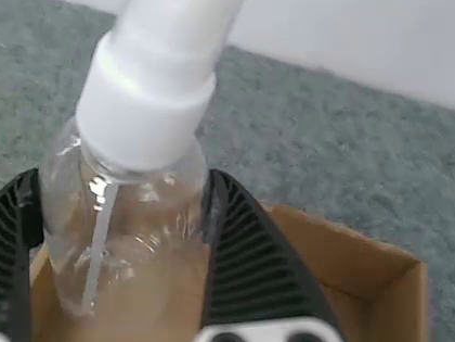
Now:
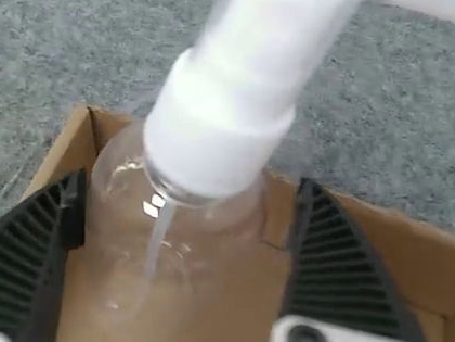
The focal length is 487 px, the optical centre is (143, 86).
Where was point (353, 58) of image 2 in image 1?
[304, 116]
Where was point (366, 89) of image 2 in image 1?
[313, 139]
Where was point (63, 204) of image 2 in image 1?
on the gripper
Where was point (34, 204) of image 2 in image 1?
on the gripper
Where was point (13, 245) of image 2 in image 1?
on the gripper
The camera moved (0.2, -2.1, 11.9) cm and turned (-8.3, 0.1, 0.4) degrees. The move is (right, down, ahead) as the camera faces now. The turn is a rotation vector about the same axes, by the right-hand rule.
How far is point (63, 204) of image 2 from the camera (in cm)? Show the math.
Same point in image 1: it moves with the camera, so can't triangulate
Estimated depth ≈ 11.4 cm
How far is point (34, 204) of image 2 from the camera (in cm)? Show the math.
Same point in image 1: it moves with the camera, so can't triangulate
Estimated depth ≈ 11.4 cm
